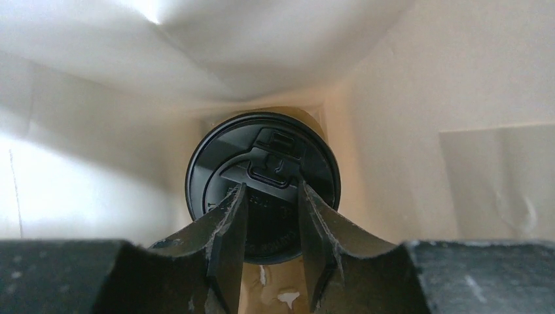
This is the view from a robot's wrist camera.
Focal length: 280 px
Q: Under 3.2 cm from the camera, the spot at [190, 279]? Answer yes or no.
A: no
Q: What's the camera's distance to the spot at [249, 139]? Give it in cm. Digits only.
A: 16.8
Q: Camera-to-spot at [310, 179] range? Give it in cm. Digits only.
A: 16.8
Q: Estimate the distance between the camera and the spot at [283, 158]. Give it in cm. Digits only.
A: 17.0
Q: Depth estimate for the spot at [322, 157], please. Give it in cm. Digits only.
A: 16.7
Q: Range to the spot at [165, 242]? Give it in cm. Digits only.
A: 7.6
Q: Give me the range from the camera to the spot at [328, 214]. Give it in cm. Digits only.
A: 10.0
